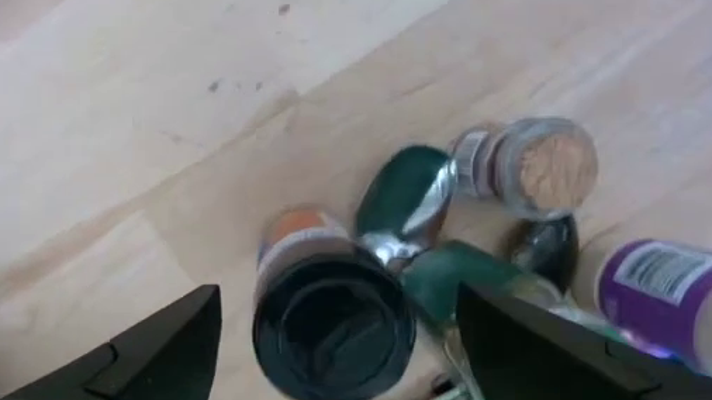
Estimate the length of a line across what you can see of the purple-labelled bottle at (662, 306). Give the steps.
Actual size ≈ 4.5 cm
Endpoints: (653, 343), (679, 242)
Size in the image = √((679 − 653)² + (343 − 242)²) = 104 px
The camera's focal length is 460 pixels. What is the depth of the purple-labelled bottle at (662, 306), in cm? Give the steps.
Depth = focal length × actual size / size in the image = 460 × 4.5 / 104 = 19.9 cm
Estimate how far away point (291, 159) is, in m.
0.220
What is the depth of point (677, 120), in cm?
22.8
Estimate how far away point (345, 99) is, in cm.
21.7
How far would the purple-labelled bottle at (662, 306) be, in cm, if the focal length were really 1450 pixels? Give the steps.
Depth = focal length × actual size / size in the image = 1450 × 4.5 / 104 = 62.7 cm
